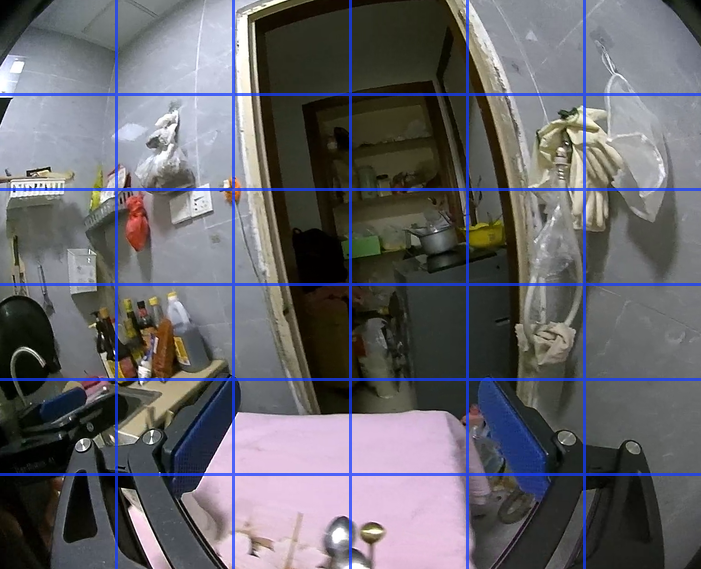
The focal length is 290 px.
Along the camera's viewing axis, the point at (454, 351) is 43 inches out.
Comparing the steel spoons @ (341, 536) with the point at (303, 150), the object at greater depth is the point at (303, 150).
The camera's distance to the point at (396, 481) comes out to 12 inches.
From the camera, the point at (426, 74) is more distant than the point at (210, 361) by 30 inches.
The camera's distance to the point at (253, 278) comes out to 30 inches.
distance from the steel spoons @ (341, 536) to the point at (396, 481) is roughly 4 inches
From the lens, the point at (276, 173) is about 32 inches away.
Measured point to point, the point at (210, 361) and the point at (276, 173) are 25 inches apart.
